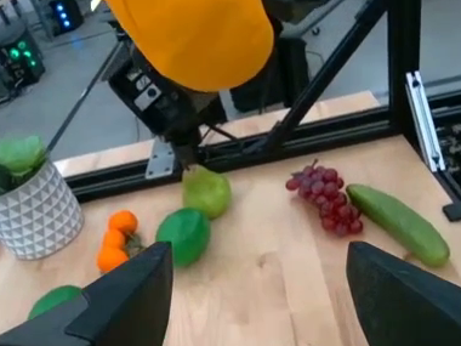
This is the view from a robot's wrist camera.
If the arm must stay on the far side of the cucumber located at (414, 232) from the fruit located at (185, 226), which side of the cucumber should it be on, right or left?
Right.
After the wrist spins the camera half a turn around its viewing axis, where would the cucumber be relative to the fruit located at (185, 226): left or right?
Left.
